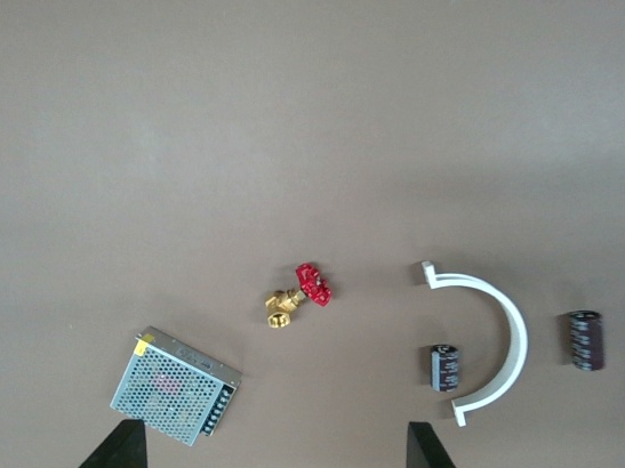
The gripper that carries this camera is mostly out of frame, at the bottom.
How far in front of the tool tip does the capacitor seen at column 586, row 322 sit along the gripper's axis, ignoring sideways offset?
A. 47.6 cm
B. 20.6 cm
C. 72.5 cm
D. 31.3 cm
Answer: D.
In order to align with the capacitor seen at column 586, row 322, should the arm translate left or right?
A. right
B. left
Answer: A.
